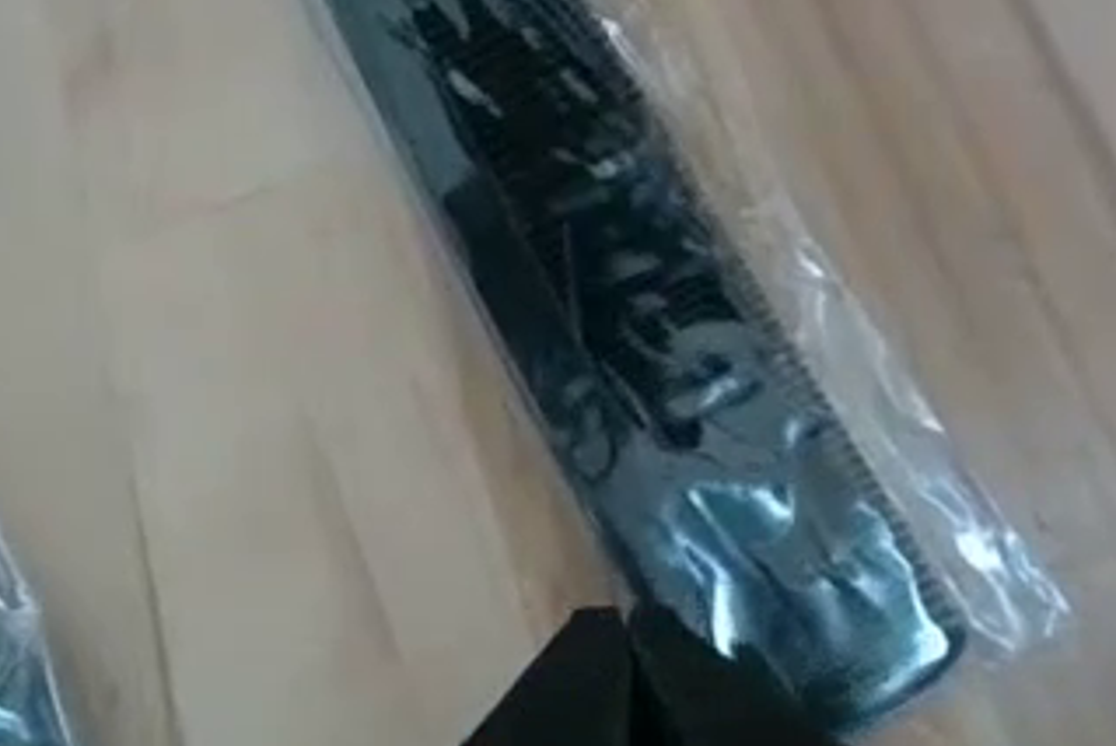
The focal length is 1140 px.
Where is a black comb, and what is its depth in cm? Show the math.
Location: (617, 457)
Opposite edges: (507, 359), (715, 236)
Size in the image = √((715 - 507)² + (359 - 236)²) = 242 px
Actual size ≈ 2.8 cm
Distance = focal length · actual size / size in the image = 1140 · 2.8 / 242 = 13.2 cm
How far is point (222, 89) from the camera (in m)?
0.153
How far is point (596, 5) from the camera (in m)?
0.142
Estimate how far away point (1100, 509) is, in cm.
11.5
